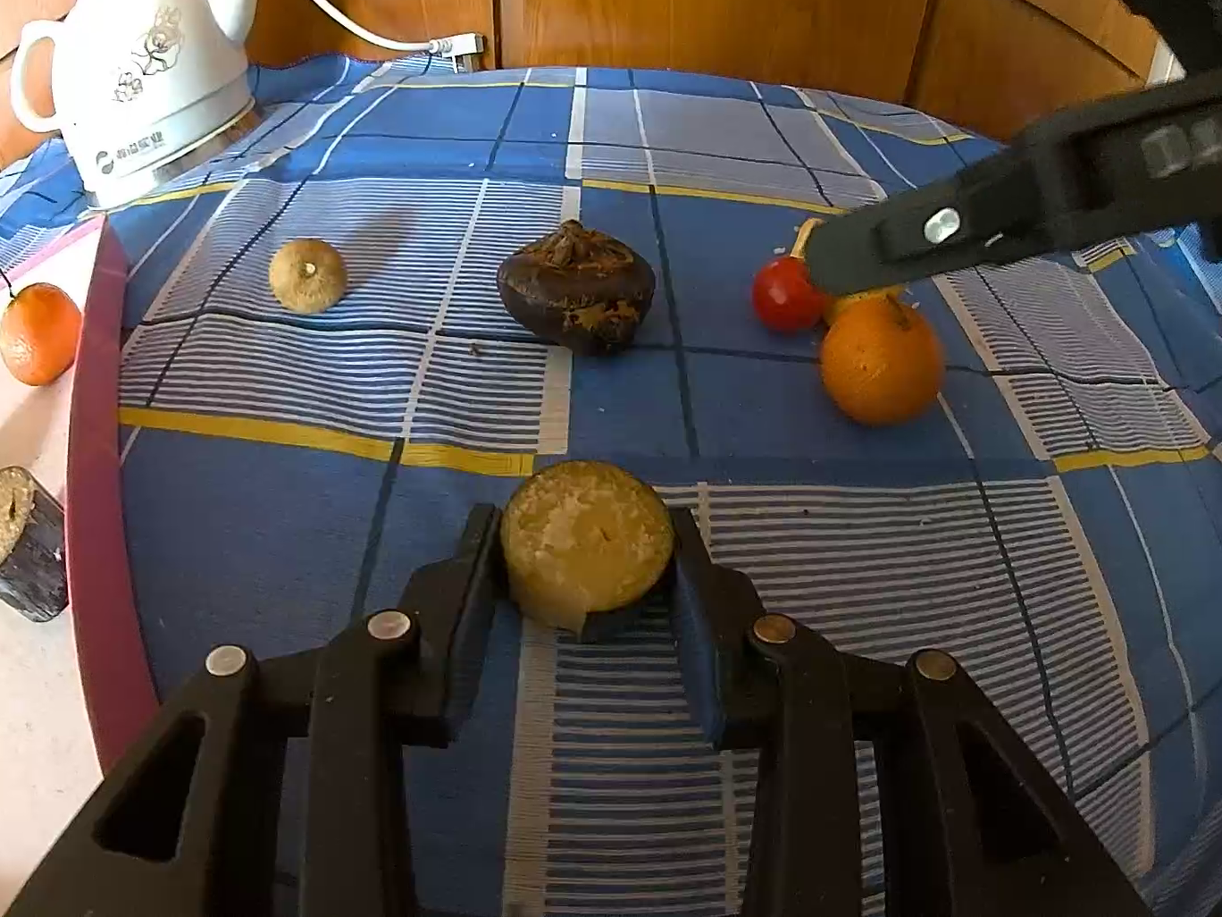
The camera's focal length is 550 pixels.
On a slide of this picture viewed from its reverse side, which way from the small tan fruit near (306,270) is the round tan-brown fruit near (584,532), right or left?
left

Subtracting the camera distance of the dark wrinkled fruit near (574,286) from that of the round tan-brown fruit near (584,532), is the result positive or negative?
negative

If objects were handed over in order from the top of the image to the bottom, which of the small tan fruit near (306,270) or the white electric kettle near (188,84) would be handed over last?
the small tan fruit

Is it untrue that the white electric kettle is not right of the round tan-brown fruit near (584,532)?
no

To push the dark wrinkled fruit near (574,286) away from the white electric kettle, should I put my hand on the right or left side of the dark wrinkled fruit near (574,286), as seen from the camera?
left

